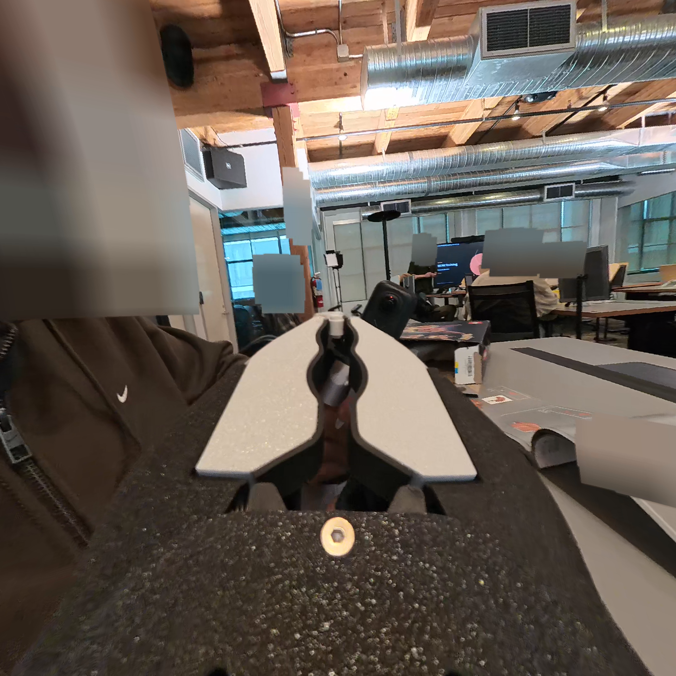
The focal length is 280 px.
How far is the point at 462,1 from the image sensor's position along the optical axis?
2514 mm

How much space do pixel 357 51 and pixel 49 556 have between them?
384.7 cm

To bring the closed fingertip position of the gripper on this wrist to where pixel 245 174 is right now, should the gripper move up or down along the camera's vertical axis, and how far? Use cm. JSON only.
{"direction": "up", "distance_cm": 243.1}

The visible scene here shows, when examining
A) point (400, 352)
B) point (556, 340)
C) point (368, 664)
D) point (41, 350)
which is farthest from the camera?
point (556, 340)

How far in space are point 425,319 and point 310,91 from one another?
3060 mm

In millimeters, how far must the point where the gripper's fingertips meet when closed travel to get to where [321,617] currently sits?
114

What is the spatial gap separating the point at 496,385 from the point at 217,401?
1.684ft

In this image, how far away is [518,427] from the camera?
0.319m

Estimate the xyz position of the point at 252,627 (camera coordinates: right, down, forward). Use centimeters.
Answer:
(-1.2, 4.1, 4.0)

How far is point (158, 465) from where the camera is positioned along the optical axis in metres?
0.064

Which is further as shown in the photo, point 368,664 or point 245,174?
point 245,174

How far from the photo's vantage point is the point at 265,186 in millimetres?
4249

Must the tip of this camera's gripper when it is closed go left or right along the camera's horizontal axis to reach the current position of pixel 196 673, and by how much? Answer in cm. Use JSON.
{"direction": "left", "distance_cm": 1.8}

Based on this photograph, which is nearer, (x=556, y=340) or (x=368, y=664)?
(x=368, y=664)

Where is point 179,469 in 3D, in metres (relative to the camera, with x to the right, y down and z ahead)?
(-0.036, 0.030, 0.064)

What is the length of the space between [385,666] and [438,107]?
202.03 inches

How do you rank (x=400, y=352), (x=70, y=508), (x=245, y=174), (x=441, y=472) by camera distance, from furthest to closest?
1. (x=245, y=174)
2. (x=70, y=508)
3. (x=400, y=352)
4. (x=441, y=472)

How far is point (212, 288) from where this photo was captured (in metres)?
3.876

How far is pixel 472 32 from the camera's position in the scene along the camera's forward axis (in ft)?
7.005

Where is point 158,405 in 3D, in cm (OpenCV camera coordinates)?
(-19.1, 7.1, 30.2)

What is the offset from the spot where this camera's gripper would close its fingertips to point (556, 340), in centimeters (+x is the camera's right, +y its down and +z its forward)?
(58.0, 1.6, 60.8)

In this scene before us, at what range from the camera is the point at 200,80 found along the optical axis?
276.4 centimetres

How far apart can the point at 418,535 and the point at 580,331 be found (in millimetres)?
2174

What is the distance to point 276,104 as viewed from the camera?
278.0 cm

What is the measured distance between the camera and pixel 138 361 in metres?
0.308

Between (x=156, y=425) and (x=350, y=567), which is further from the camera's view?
(x=156, y=425)

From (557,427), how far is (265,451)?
28.0 centimetres
